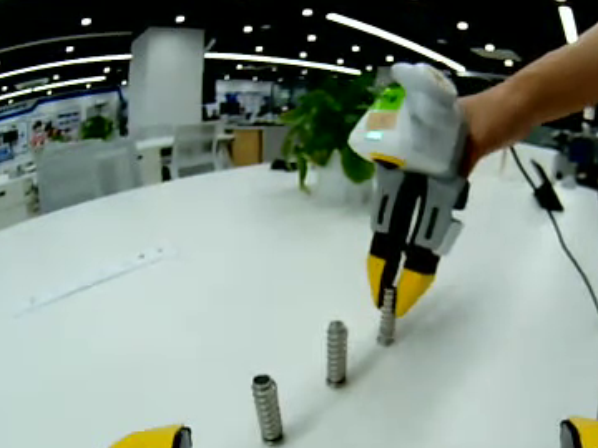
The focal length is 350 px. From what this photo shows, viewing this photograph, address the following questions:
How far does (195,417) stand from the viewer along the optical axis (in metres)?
0.234

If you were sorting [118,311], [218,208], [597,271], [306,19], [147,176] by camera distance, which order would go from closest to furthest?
[118,311]
[597,271]
[218,208]
[147,176]
[306,19]

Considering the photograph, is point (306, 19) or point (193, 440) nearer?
point (193, 440)

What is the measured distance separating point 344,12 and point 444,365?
554.9 centimetres

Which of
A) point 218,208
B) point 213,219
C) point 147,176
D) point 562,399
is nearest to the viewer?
point 562,399

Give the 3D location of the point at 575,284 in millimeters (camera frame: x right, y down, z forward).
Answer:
(412, 82, 405)

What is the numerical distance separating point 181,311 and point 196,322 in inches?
1.32

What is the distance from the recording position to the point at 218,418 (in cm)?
23.3

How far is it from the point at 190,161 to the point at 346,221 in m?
2.627

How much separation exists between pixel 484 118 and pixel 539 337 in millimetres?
242

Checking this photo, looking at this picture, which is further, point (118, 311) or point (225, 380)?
point (118, 311)

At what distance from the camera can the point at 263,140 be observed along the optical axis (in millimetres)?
4407

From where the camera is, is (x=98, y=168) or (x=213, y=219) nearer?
(x=213, y=219)

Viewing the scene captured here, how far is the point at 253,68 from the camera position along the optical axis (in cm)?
609.6

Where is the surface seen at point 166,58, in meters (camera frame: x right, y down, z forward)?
(-2.155, -2.582, 4.828)

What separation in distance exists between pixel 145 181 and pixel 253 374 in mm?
2674

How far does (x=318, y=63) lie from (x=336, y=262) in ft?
20.917

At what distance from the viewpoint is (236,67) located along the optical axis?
5.986 meters

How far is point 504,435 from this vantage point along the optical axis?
0.627ft

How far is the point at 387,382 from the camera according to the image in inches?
10.43

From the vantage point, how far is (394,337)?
0.325 meters

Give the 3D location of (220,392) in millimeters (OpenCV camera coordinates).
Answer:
(-70, 134, 261)

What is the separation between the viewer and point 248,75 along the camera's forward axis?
611.5cm
